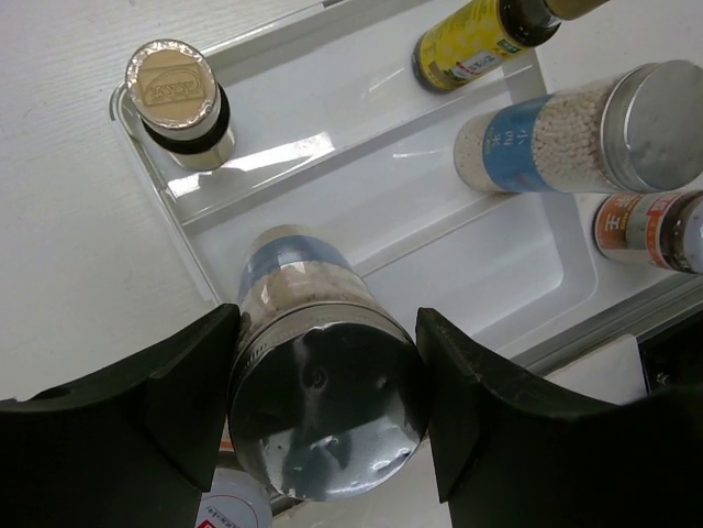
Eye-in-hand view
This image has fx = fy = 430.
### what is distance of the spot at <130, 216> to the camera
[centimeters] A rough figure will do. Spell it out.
twenty-nine centimetres

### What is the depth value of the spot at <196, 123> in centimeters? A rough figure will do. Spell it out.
fourteen centimetres

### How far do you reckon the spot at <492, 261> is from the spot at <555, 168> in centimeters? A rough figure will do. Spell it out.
thirteen centimetres

